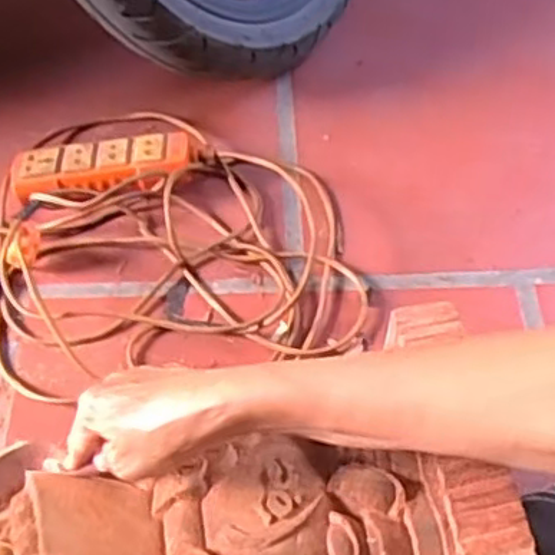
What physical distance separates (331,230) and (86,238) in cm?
26.1

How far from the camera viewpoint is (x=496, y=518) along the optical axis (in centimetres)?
46.0

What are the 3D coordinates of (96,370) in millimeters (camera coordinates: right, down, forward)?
(-176, 90, 771)

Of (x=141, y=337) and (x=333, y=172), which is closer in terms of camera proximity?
(x=141, y=337)

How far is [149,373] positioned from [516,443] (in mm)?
202

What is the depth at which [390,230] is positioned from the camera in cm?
86.3

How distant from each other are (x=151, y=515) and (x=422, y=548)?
0.17 meters

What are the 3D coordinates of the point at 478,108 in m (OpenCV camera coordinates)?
(0.237, -0.199, 0.983)

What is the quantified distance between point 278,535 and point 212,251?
1.382 ft

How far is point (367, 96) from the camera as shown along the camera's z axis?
987mm

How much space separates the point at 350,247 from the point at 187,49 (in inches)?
10.48

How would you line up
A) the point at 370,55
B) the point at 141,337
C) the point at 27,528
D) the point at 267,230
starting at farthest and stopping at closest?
the point at 370,55 > the point at 267,230 > the point at 141,337 > the point at 27,528

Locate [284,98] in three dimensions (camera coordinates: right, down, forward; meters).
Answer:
(0.008, -0.215, 0.993)

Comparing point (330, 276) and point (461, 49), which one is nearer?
point (330, 276)

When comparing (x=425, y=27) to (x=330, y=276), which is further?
(x=425, y=27)

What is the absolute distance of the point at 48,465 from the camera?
535 millimetres

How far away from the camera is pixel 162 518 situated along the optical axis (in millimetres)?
488

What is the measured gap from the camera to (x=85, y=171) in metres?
0.85

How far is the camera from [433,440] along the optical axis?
395 mm

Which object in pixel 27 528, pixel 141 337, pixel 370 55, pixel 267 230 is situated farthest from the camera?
pixel 370 55

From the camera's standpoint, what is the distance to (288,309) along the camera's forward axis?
0.77 m

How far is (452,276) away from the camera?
0.84m

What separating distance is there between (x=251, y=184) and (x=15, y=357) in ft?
1.03
